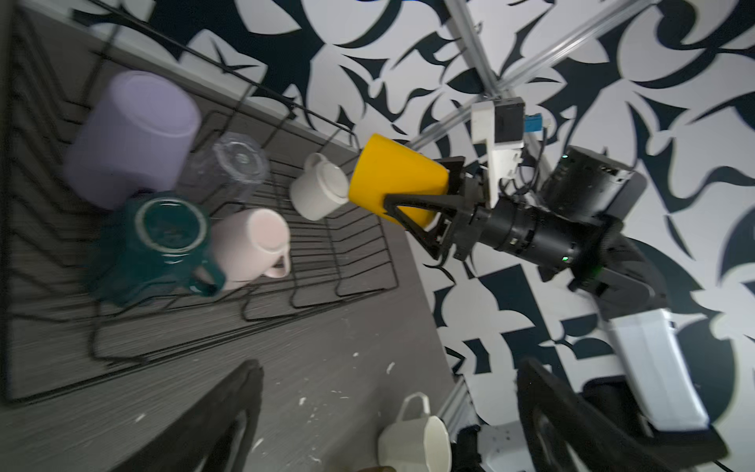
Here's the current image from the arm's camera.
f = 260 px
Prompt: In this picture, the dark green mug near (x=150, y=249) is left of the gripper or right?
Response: The dark green mug near (x=150, y=249)? left.

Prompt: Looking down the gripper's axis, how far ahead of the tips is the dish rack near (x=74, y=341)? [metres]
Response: 0.116 m.

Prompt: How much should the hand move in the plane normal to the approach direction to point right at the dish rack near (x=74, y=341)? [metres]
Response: The sideways and vertical offset from the gripper's axis to the dish rack near (x=74, y=341) is 0.289 m to the left and 0.112 m down.

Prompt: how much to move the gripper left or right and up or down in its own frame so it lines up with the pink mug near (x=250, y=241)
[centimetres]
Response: The alignment correction needed for the pink mug near (x=250, y=241) in gripper coordinates is 14.3 cm to the left and 5.2 cm down.

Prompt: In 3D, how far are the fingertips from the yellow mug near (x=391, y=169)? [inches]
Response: The fingertips are 8.1 in from the yellow mug near (x=391, y=169).

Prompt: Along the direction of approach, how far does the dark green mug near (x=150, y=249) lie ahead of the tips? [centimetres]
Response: Still 11.5 cm.

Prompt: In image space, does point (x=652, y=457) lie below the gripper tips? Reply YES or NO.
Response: YES.

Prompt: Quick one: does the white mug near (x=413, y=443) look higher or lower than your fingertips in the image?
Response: The white mug near (x=413, y=443) is lower in the image.

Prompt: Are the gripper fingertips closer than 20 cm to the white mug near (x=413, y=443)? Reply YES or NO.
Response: NO.

